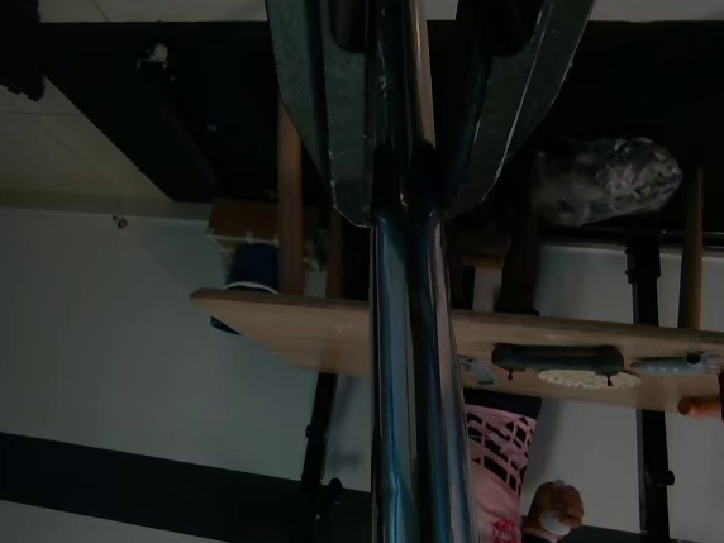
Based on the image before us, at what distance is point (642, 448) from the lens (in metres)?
1.23

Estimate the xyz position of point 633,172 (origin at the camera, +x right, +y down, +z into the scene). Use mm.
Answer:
(654, -238, 1204)

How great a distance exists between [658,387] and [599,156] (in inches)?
22.63

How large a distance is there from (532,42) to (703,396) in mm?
1086

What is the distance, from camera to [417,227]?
95 mm

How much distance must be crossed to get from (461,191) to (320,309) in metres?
0.68

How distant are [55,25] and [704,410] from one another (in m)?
1.54

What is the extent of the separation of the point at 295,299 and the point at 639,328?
49.5 centimetres

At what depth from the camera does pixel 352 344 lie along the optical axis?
936 mm

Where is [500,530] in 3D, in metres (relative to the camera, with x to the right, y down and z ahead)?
(0.305, 0.571, 1.096)

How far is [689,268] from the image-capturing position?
44.45 inches

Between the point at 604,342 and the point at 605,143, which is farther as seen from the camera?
the point at 605,143

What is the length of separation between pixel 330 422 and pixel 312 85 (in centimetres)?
143.7

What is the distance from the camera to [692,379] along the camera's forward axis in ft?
2.68

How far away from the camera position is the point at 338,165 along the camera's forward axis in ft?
0.29

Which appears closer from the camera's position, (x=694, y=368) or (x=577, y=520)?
(x=694, y=368)

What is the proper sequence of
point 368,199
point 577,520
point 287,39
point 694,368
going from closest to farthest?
1. point 287,39
2. point 368,199
3. point 694,368
4. point 577,520

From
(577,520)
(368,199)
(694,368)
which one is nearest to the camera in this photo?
(368,199)

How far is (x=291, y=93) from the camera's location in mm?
71

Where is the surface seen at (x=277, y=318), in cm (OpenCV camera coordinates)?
(-14.0, 7.7, 83.9)

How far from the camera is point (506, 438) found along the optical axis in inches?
45.31

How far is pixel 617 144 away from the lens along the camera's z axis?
3.890 feet
